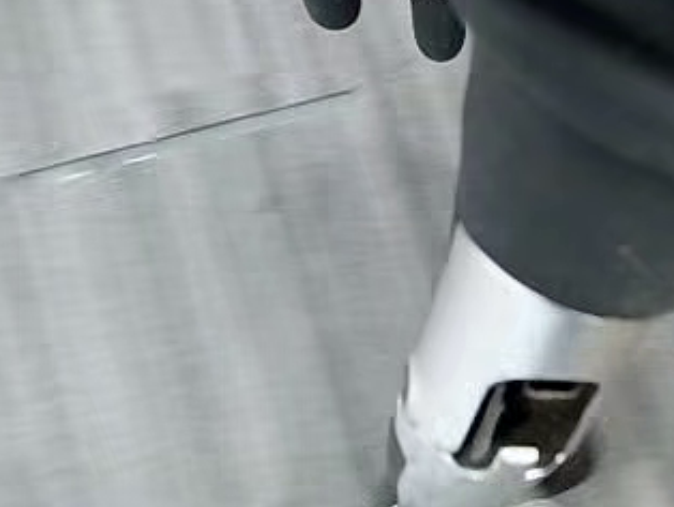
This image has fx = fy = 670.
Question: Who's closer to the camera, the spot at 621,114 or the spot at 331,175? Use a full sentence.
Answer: Between the spot at 621,114 and the spot at 331,175, the one closer to the camera is the spot at 621,114.

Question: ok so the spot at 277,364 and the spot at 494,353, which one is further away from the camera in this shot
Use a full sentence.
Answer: Comparing how far the spot at 277,364 and the spot at 494,353 are from the camera, the farther is the spot at 277,364.

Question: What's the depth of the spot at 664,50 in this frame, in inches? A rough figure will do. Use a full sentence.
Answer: The z-distance from the camera to the spot at 664,50 is 2 inches.

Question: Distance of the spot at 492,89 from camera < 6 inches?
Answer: Yes

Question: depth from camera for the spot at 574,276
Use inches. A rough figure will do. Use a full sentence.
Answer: The distance between the camera and the spot at 574,276 comes out to 3 inches.

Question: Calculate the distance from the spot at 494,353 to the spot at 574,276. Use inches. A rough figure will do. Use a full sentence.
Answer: In the real scene, the spot at 494,353 and the spot at 574,276 are separated by 1 inch, point to point.

